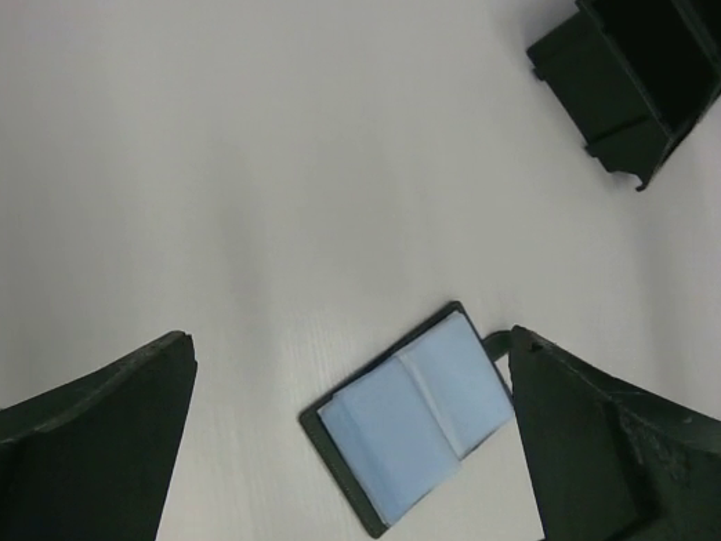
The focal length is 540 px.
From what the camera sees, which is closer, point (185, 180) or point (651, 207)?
point (185, 180)

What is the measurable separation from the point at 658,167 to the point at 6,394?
54.7cm

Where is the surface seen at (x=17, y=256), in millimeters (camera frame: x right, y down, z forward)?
(-203, -9, 311)

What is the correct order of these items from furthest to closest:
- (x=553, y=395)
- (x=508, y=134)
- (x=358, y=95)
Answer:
1. (x=508, y=134)
2. (x=358, y=95)
3. (x=553, y=395)

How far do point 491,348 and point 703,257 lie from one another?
0.306 metres

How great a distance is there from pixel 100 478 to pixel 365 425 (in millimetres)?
300

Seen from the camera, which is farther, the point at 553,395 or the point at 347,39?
the point at 347,39

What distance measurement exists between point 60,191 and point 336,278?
19.0 centimetres

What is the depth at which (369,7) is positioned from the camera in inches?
17.68

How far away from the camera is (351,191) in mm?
413

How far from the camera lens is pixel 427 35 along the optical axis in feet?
1.544

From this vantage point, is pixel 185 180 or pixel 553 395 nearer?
pixel 553 395

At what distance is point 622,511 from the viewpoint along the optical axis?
86 mm

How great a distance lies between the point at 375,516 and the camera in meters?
0.378

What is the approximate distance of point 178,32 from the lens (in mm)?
376

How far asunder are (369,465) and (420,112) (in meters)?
0.283

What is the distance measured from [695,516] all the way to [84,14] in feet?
1.354

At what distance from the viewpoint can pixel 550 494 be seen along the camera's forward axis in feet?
0.384

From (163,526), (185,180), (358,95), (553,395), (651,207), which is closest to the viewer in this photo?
(553,395)

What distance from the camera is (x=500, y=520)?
424 mm

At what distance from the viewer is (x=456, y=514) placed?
1.340ft

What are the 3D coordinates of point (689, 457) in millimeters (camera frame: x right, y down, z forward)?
(42, 24, 70)

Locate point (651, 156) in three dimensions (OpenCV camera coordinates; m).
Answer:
(0.264, -0.103, 0.494)
